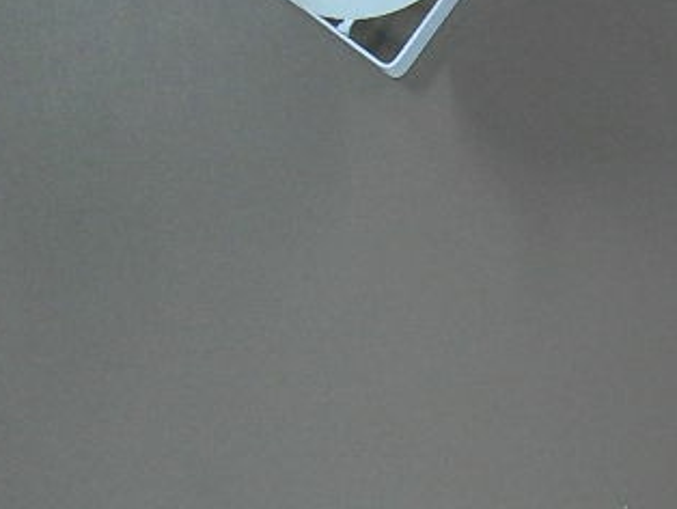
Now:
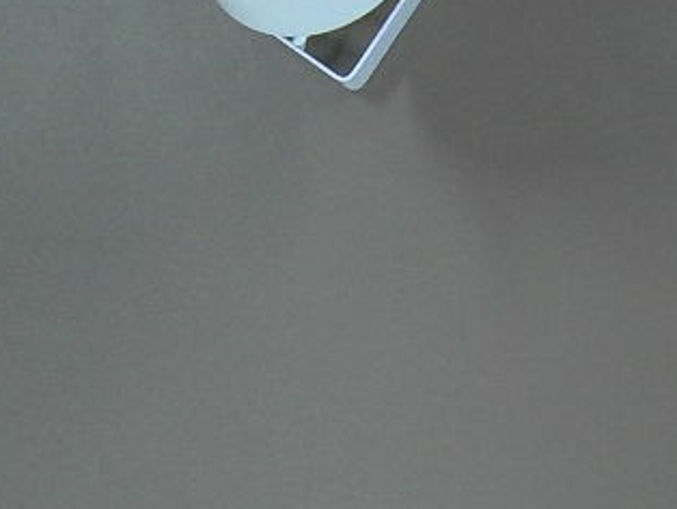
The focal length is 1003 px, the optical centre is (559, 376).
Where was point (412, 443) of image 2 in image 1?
[441, 427]
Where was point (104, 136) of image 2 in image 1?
[146, 115]
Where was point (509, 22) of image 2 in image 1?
[551, 15]
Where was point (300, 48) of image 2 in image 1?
[344, 33]
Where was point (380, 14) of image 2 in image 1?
[427, 2]
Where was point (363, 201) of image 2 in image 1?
[400, 187]
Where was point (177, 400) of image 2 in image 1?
[209, 378]
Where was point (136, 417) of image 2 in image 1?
[168, 394]
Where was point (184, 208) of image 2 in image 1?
[223, 188]
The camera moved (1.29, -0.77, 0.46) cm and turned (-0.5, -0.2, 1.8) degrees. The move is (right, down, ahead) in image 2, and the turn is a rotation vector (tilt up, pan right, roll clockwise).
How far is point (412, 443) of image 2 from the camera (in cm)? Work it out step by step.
Same point in image 1: (441, 427)
Lens distortion: small
Without the rotation = (441, 427) rotated by (0.5, 0.2, -1.8) degrees = (446, 422)
Disparity in x = 446 − 412 = 34 px
Pixels from centre = 446 − 559 = -113 px
Depth = (focal length × move right − pixels from centre × move ahead) / disparity = (1003 × 1.29 − (-113) × 0.46) / 34 = (1293.87 − (-51.98)) / 34 = 1345.85 / 34 = 39.6 cm
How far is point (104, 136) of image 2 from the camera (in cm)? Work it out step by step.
Same point in image 1: (146, 115)
Lens distortion: small
Without the rotation = (146, 115) rotated by (0.5, 0.2, -1.8) degrees = (141, 119)
Disparity in x = 141 − 104 = 37 px
Pixels from centre = 141 − 559 = -418 px
Depth = (focal length × move right − pixels from centre × move ahead) / disparity = (1003 × 1.29 − (-418) × 0.46) / 37 = (1293.87 − (-192.28)) / 37 = 1486.15 / 37 = 40.2 cm
